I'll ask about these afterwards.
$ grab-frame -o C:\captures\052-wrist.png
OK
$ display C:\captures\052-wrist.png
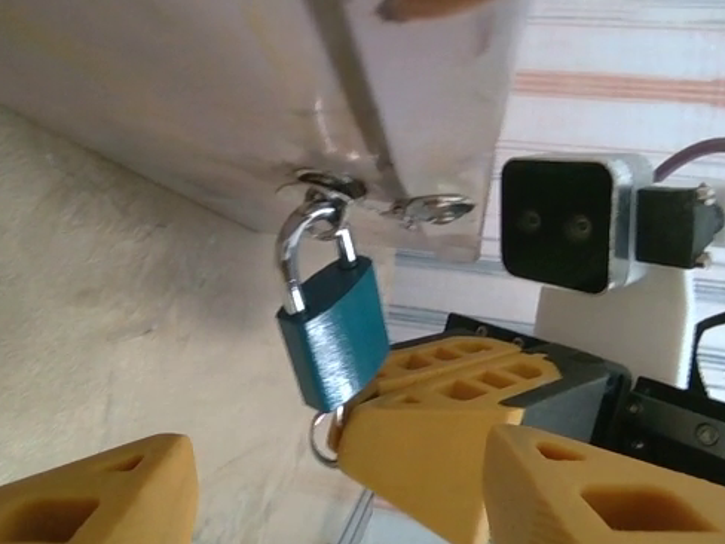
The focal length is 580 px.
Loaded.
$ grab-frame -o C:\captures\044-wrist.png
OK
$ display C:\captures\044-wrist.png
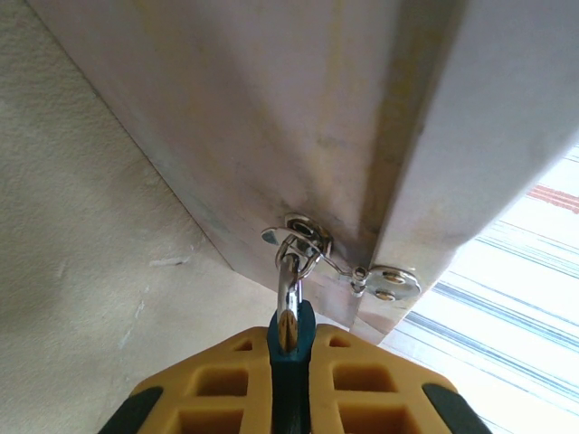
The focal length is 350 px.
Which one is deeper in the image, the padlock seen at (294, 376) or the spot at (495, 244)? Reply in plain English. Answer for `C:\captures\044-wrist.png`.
Between the spot at (495, 244) and the padlock seen at (294, 376), the more distant from the lens is the spot at (495, 244).
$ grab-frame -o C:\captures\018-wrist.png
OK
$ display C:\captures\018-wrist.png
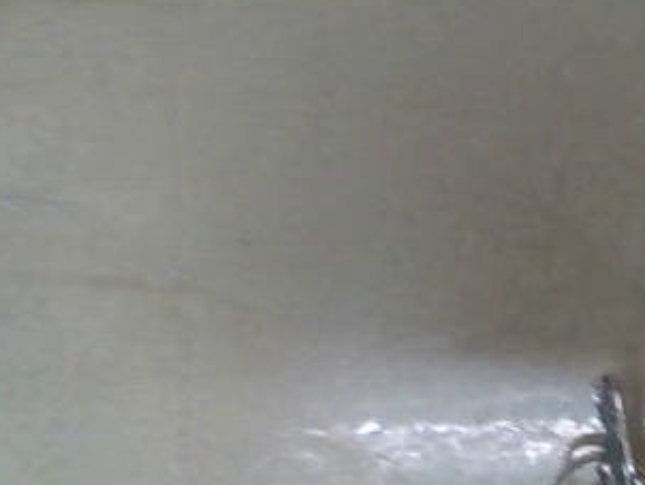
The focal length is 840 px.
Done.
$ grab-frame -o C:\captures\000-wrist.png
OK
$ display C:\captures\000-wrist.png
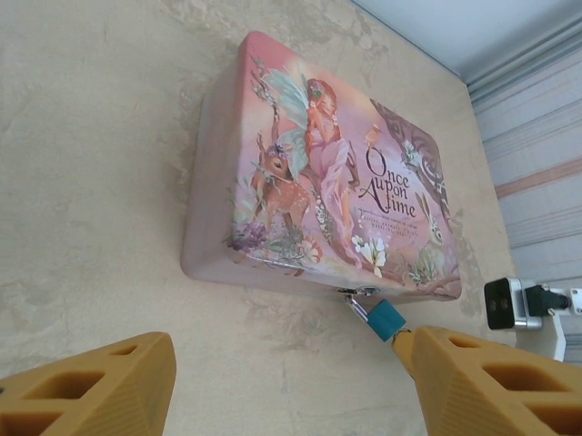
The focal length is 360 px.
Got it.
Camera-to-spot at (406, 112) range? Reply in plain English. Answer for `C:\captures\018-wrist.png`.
Along the camera's viewing axis, the spot at (406, 112) is 4.4 inches out.
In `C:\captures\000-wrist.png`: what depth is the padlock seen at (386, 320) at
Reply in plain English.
The depth at the padlock seen at (386, 320) is 11.1 inches.
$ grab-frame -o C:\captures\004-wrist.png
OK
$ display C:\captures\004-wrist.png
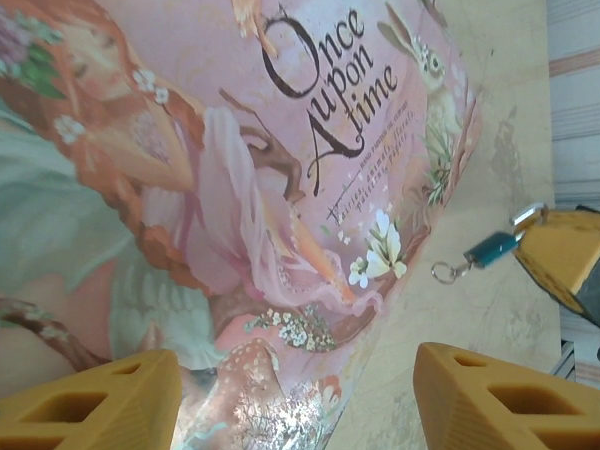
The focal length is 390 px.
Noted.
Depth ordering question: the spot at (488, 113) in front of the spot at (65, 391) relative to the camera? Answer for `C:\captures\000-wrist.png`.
No
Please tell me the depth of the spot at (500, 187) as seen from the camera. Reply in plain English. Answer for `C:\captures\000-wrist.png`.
The spot at (500, 187) is at a depth of 28.9 inches.
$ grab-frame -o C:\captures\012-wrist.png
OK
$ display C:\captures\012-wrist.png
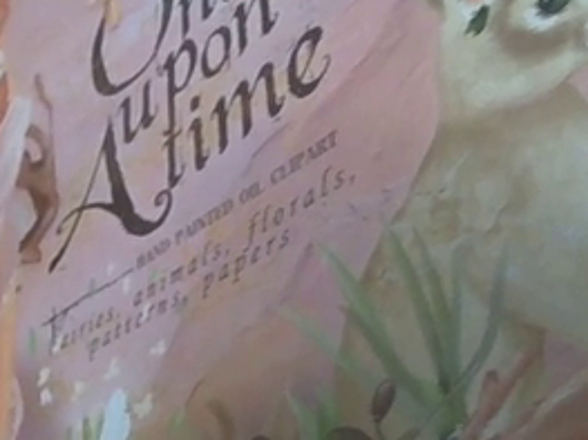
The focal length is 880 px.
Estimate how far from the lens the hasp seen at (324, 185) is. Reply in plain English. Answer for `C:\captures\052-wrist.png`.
From where the picture was taken, the hasp seen at (324, 185) is about 4.6 inches away.
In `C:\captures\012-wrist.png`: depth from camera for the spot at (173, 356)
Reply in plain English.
The spot at (173, 356) lies at roughly 5.1 inches from the camera.
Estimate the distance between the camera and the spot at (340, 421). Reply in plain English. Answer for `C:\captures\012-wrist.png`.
The estimated depth of the spot at (340, 421) from the camera is 4.0 inches.
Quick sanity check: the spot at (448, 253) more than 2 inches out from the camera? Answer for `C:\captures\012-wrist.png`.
Yes
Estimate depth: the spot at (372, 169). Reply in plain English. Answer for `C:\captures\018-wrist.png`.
The distance from the camera to the spot at (372, 169) is 4.5 inches.
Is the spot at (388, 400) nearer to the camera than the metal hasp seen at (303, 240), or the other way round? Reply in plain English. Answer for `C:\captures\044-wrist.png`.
Checking the metal hasp seen at (303, 240) against the spot at (388, 400), the one with less depth is the spot at (388, 400).
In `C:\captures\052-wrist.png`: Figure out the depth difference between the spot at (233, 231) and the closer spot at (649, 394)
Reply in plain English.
The range offset of the spot at (233, 231) beyond the spot at (649, 394) is 1.2 inches.
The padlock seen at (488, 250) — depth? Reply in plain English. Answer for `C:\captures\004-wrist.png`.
The distance between the lens and the padlock seen at (488, 250) is 9.1 inches.
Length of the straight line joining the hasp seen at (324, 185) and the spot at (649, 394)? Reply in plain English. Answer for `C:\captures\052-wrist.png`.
distance from the hasp seen at (324, 185) to the spot at (649, 394) is roughly 4.8 inches
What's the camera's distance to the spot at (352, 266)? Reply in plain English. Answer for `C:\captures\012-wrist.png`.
Along the camera's viewing axis, the spot at (352, 266) is 4.3 inches out.
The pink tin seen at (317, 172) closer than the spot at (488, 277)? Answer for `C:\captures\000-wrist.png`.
Yes
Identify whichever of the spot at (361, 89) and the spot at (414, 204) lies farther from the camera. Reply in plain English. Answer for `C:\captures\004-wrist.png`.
Seen from the camera, of the spot at (361, 89) and the spot at (414, 204) the further one is the spot at (414, 204).
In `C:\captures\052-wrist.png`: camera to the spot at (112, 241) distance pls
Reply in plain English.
From where the picture was taken, the spot at (112, 241) is about 5.3 inches away.
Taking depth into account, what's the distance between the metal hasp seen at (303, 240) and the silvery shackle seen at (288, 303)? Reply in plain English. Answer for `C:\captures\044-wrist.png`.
The Euclidean distance from the metal hasp seen at (303, 240) to the silvery shackle seen at (288, 303) measures 0.6 inches.
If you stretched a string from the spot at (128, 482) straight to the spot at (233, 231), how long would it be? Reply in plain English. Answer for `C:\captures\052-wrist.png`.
The spot at (128, 482) and the spot at (233, 231) are 5.5 inches apart.
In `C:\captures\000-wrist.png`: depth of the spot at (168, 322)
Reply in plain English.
Measured from the camera, the spot at (168, 322) is 9.7 inches away.
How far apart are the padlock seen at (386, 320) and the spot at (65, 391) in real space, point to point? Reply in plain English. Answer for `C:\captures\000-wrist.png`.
As the crow flies, the padlock seen at (386, 320) to the spot at (65, 391) is 9.8 inches.
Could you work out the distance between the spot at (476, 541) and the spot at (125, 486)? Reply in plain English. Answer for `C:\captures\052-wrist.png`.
In the real scene, the spot at (476, 541) and the spot at (125, 486) are separated by 3.3 inches, point to point.
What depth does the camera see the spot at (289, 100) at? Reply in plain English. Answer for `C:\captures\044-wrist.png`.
The depth of the spot at (289, 100) is 1.9 inches.
